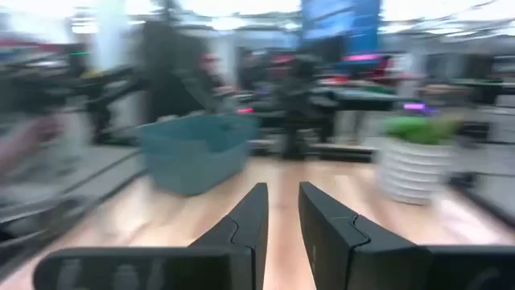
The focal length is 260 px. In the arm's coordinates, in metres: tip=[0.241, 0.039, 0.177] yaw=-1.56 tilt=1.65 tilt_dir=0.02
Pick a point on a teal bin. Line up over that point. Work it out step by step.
Teal bin: at (195, 146)
Where the gripper would land: below the image
Offset right in the image ≈ -0.119 m
Offset up in the image ≈ 0.364 m
Image right, in the arm's axes = (cos(yaw), sin(yaw)) = (cos(-1.56), sin(-1.56)) = (0.011, -1.000)
Image up, in the arm's axes = (-sin(yaw), cos(yaw)) = (1.000, 0.011)
Move = offset right × image right + offset up × image up = -0.119 × (0.011, -1.000) + 0.364 × (1.000, 0.011) = (0.363, 0.123) m
Target = tip + move = (0.241, 0.039) + (0.363, 0.123) = (0.604, 0.162) m
Length of the move = √(0.363² + 0.123²) = 0.383 m
Lined up before the move (within 0.02 m)? 0.383 ≥ 0.02, so no
